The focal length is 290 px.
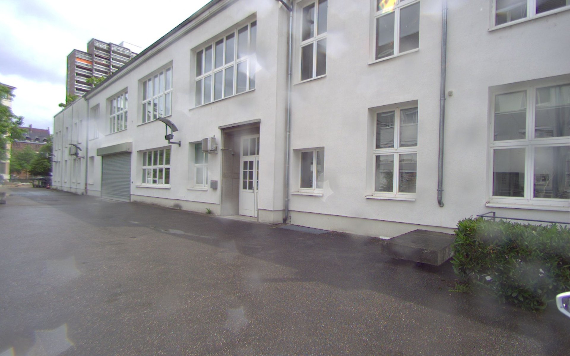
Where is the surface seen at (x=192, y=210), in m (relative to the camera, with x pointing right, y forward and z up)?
(-4.20, 12.95, -1.29)

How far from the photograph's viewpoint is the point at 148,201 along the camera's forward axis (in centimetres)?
1686

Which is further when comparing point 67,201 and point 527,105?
point 67,201

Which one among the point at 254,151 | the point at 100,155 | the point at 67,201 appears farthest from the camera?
the point at 100,155

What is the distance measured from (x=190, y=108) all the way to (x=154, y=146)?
16.2ft

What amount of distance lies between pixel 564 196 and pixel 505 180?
3169 millimetres

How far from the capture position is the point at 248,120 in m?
10.6

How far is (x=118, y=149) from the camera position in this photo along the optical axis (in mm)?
19547

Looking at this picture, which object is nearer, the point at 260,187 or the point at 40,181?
the point at 260,187

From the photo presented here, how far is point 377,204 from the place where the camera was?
787 centimetres

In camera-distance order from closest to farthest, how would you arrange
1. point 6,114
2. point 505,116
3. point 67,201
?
point 505,116
point 67,201
point 6,114

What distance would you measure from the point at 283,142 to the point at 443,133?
506 centimetres

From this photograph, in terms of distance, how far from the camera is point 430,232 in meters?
6.62

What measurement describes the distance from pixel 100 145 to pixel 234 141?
16.9 m

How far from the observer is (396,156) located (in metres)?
7.92

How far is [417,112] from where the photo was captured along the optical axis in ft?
23.5

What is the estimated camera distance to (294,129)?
995 cm

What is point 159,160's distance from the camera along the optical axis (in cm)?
2026

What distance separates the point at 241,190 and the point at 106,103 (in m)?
17.3

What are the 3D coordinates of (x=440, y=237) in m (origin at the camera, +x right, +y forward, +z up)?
(3.48, 6.64, -1.26)

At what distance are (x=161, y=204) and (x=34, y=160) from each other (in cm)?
8552

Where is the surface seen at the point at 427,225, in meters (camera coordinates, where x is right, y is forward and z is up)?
(3.38, 7.05, -1.06)

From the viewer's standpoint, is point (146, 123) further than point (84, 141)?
No
